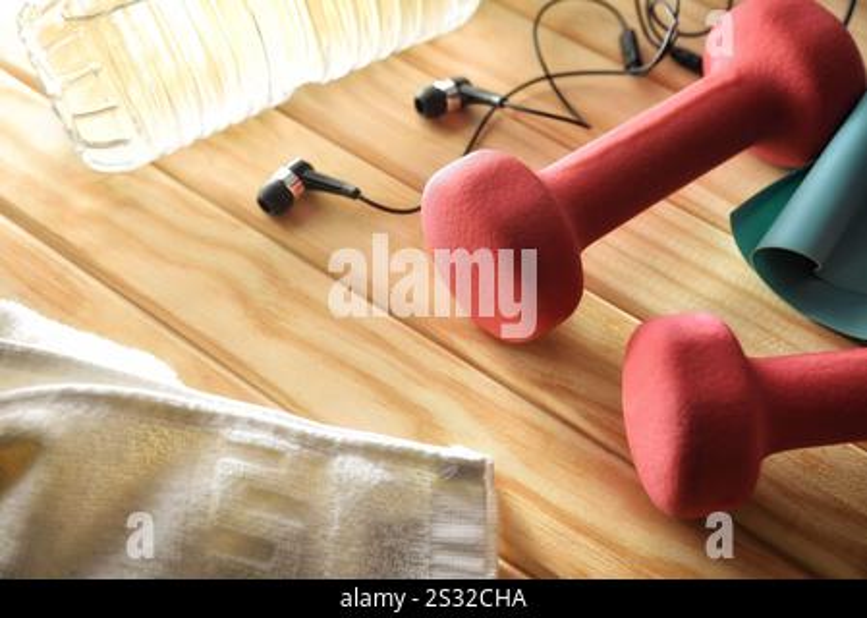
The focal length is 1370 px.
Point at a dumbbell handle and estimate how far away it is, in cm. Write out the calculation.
Position in the image: (659, 151)
Edges: (562, 207), (769, 89)
Span in the image = √((769 − 562)² + (207 − 89)²) = 238 px
True span ≈ 8.0 cm
Distance = focal length × true span ÷ span in the image = 1370 × 8.0 ÷ 238 = 46.1 cm
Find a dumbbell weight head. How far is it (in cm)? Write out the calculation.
Position in the image: (692, 416)
Edges: (676, 317), (707, 512)
Span in the image = √((707 − 676)² + (512 − 317)²) = 197 px
True span ≈ 5.8 cm
Distance = focal length × true span ÷ span in the image = 1370 × 5.8 ÷ 197 = 40.3 cm
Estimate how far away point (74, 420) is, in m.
0.403
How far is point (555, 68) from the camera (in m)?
0.547
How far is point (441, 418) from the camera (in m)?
0.448
